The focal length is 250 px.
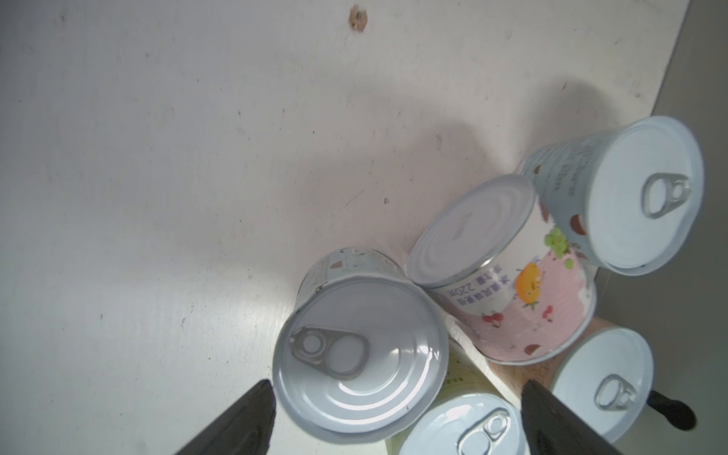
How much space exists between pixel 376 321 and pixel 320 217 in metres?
0.073

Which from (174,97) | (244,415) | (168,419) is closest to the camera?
(244,415)

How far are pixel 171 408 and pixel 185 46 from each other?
0.612 feet

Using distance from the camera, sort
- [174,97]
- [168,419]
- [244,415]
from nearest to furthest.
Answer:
[244,415], [174,97], [168,419]

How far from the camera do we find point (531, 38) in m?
0.164

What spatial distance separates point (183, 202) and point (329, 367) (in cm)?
11.5

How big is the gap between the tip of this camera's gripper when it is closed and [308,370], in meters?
0.033

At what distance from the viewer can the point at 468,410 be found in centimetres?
12.9

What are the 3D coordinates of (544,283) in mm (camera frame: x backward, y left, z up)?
(-115, -69, -15)

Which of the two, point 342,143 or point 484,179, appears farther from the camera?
point 484,179

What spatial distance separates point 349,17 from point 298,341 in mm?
159

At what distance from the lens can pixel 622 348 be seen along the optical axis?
0.483ft

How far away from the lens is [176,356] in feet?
0.480

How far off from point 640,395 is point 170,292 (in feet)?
0.938

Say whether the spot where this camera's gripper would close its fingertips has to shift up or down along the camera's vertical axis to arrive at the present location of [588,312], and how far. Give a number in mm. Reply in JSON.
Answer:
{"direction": "up", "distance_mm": 22}

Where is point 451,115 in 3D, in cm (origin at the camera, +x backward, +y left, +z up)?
(-16.0, -3.9, 7.8)

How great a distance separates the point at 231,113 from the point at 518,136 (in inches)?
6.91

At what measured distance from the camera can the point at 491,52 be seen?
0.159 metres

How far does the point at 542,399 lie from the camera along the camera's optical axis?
3.04 inches

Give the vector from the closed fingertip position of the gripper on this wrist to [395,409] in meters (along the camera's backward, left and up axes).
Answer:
(-0.019, -0.003, -0.016)

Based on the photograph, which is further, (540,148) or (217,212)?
(540,148)

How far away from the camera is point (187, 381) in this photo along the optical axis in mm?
150

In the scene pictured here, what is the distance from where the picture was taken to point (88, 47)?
0.118 meters

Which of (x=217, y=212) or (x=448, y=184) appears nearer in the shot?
(x=217, y=212)

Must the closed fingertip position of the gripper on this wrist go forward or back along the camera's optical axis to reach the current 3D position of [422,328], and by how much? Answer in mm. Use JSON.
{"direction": "forward", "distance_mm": 20}

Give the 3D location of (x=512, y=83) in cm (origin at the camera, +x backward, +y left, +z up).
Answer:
(-16.6, -8.0, 10.1)

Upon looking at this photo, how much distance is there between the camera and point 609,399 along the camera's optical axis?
15.3 cm
